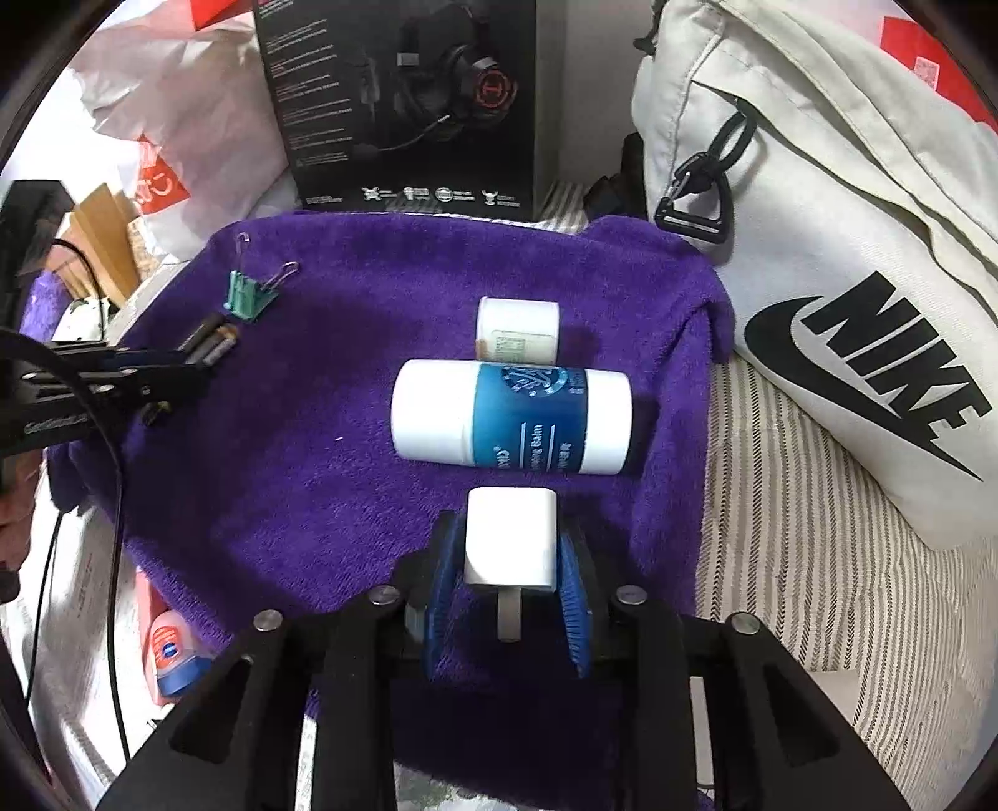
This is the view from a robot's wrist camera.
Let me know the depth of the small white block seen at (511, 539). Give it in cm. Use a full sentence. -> The distance between the lens and the small white block seen at (511, 539) is 10.2 cm.
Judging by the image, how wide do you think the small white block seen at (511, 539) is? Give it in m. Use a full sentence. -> Side to side, the width of the small white block seen at (511, 539) is about 0.025 m.
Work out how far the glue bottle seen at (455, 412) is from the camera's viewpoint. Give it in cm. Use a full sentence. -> The depth of the glue bottle seen at (455, 412) is 11.6 cm.
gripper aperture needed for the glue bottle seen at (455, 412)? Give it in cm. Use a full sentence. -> The physical width of the glue bottle seen at (455, 412) comes out to 3.2 cm.
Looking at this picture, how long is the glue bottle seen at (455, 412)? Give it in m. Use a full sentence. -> Measured end to end, the glue bottle seen at (455, 412) is approximately 0.075 m.
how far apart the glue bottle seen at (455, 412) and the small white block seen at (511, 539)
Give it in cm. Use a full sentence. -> A straight line from the glue bottle seen at (455, 412) to the small white block seen at (511, 539) would be 4.1 cm long.
